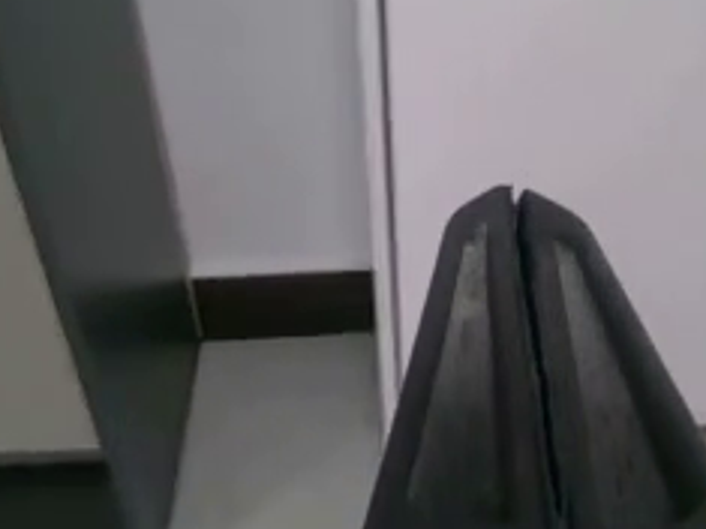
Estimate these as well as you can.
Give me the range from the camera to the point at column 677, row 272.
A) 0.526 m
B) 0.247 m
A
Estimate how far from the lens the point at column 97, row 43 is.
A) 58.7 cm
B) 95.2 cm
A
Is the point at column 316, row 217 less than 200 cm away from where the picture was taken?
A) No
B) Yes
B
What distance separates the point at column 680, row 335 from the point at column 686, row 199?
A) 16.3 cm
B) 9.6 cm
B
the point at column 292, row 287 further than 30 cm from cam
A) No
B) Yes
B
